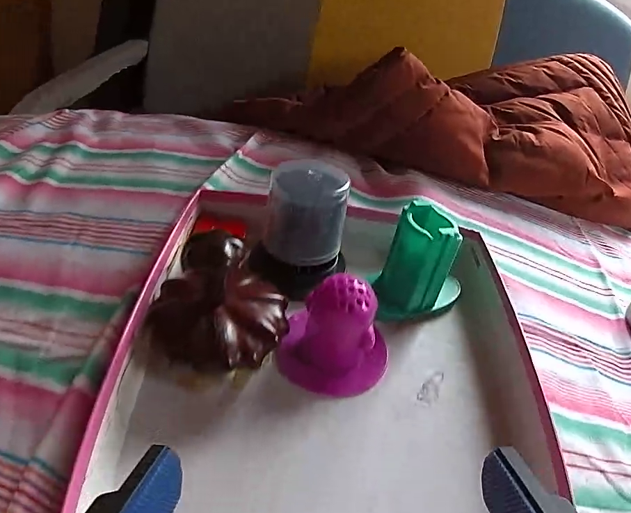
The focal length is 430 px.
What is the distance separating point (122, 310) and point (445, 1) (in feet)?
2.956

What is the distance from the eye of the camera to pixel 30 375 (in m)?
0.179

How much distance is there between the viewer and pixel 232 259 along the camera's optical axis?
6.39 inches

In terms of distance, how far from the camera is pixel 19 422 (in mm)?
158

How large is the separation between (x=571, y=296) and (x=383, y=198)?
0.178 m

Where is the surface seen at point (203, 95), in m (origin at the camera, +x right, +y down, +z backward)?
(-0.257, -0.382, -0.923)

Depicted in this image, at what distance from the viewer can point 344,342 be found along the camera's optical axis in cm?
19.0

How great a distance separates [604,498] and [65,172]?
18.32 inches

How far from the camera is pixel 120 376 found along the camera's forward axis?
161 millimetres

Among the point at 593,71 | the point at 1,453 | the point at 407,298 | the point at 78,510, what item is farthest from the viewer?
the point at 593,71

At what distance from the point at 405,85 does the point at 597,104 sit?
1.196 ft

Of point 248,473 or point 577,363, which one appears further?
point 577,363

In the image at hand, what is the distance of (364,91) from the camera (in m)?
0.369

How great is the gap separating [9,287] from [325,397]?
212 mm

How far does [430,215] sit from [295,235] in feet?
0.248

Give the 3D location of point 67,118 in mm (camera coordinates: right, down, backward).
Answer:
(-280, -169, -414)

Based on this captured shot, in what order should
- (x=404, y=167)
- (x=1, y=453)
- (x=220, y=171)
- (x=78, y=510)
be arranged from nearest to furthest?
(x=78, y=510) < (x=1, y=453) < (x=220, y=171) < (x=404, y=167)

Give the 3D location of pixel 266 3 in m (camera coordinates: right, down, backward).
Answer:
(-0.108, -0.559, -0.814)

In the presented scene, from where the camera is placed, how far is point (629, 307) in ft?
0.952

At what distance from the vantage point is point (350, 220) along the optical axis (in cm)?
27.4

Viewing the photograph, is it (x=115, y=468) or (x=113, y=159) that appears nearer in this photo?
(x=115, y=468)

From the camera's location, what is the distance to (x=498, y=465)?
0.293 ft

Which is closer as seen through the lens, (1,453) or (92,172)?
(1,453)
